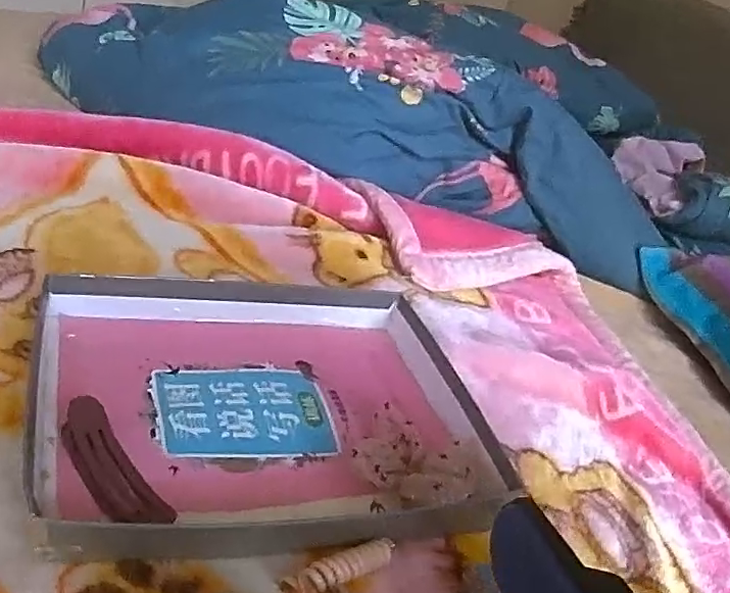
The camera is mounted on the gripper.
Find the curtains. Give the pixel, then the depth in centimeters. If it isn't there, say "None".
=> None
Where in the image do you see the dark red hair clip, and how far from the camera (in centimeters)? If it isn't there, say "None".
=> (111, 462), 34.1 centimetres
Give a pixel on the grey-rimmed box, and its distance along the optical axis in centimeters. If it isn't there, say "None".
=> (234, 536), 31.0 centimetres
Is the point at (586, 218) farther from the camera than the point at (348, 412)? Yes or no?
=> yes
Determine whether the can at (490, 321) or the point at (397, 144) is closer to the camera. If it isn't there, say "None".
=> None
